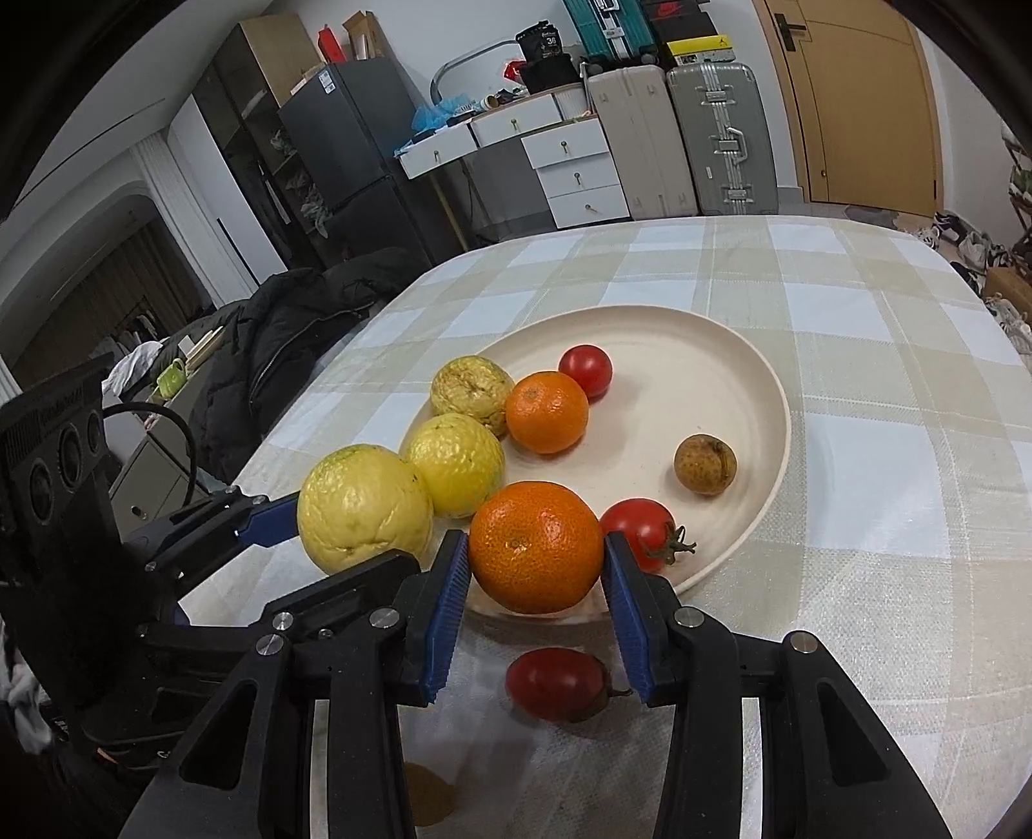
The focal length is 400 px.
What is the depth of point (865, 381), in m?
0.16
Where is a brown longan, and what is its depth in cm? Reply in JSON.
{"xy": [704, 463], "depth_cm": 14.3}
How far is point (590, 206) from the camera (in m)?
1.75
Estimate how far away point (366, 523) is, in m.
0.12
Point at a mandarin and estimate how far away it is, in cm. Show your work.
Location: (546, 412)
Edge pixels: (545, 371), (549, 455)
Size in pixels = √((549 - 545)² + (455 - 371)²) = 84 px
Real size ≈ 4.1 cm
Depth = focal length × real size / size in pixels = 400 × 4.1 / 84 = 19.5 cm
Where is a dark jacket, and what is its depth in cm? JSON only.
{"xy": [284, 343], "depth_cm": 67.7}
